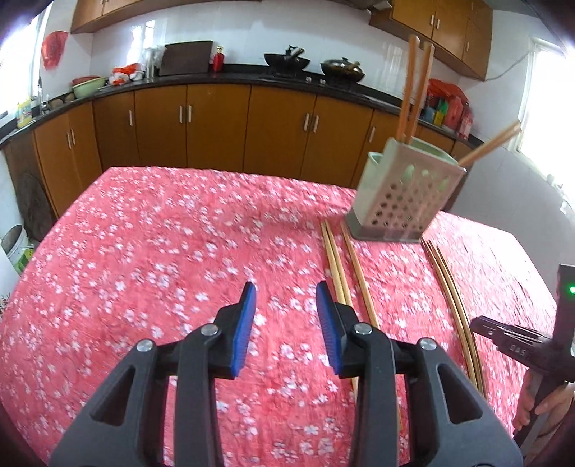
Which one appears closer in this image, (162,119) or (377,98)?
(162,119)

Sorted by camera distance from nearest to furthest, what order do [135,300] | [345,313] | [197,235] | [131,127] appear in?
[345,313]
[135,300]
[197,235]
[131,127]

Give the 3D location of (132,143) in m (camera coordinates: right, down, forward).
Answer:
(-1.032, -0.613, 1.122)

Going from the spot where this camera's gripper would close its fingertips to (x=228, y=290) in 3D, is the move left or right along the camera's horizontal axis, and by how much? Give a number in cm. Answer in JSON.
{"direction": "left", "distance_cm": 5.5}

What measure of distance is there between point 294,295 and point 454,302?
0.222 meters

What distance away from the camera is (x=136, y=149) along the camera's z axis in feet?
3.793

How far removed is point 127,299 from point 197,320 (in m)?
0.076

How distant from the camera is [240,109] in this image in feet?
3.624

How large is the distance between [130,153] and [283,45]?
4.521ft

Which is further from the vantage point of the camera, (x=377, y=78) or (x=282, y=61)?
(x=377, y=78)

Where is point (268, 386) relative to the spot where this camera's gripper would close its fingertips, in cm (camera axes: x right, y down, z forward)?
(-1.3, 8.1, 0.8)

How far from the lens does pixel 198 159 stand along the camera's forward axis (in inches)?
50.70

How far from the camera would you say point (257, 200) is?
0.315 m

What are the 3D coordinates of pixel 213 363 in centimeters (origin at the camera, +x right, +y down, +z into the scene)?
(-2.4, 4.2, 6.1)

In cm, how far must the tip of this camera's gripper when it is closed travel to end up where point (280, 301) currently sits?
7.5

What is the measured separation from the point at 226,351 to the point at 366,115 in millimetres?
1443

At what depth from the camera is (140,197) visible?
277 millimetres

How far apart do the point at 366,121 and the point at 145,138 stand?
1.423 m

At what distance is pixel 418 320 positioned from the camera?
0.659 ft

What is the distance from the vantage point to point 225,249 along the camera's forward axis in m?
0.237

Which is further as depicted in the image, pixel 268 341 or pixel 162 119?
pixel 162 119

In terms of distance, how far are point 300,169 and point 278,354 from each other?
4.463 ft

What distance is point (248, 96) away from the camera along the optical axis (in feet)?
3.466

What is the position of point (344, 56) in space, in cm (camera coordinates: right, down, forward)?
(46.0, -143.0, 130.2)

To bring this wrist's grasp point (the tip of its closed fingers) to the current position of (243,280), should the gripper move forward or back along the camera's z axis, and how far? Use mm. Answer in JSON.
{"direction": "forward", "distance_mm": 81}

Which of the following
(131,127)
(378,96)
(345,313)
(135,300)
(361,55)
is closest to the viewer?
(345,313)

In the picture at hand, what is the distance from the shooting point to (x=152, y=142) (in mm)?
1149
